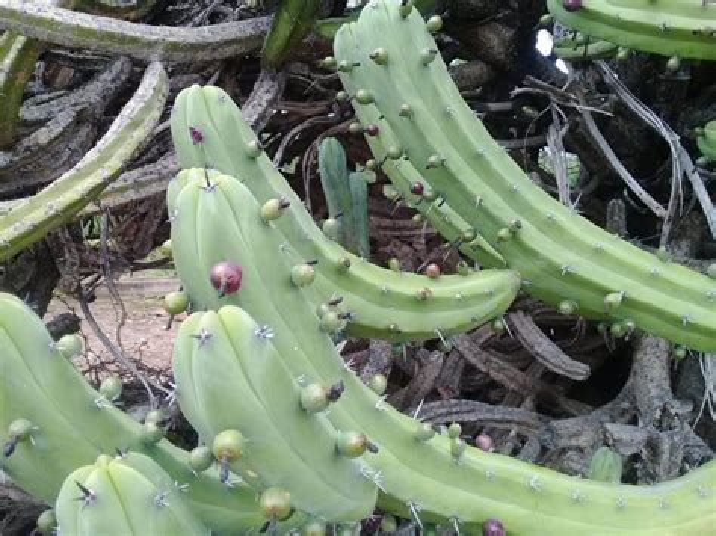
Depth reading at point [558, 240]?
approximately 6ft
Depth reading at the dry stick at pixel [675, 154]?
approximately 6ft
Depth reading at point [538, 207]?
approximately 6ft
